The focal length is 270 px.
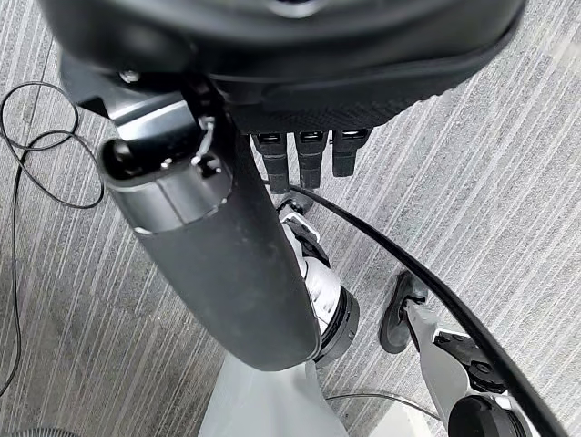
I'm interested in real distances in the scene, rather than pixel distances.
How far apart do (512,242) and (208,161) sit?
0.715 m

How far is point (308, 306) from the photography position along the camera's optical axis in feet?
0.342

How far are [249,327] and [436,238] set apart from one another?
1.968ft

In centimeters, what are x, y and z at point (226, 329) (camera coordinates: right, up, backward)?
(-2.1, -3.6, -8.9)

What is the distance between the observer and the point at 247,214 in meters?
0.075

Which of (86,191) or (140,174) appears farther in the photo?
(86,191)

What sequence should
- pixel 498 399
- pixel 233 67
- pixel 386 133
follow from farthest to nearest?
1. pixel 386 133
2. pixel 498 399
3. pixel 233 67

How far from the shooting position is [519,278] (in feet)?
1.952

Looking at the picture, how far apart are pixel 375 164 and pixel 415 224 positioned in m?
0.155

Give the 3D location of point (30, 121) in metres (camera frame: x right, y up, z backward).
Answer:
(-0.586, 0.217, -0.621)

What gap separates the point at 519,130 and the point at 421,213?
0.787 ft

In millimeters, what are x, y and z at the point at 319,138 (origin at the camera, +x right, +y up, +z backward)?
(11, 31, -108)

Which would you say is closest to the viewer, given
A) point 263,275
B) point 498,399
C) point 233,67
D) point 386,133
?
point 233,67

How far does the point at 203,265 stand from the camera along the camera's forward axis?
0.074 m

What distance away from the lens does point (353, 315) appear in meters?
0.283

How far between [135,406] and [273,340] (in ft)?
2.827

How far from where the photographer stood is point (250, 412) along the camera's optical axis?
0.180 metres

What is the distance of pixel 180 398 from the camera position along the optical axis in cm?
69.3

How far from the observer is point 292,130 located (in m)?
0.080

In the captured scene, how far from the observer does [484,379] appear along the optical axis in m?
0.342

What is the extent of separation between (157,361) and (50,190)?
482 millimetres

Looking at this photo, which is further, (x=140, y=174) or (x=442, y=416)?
(x=442, y=416)

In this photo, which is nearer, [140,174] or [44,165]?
[140,174]
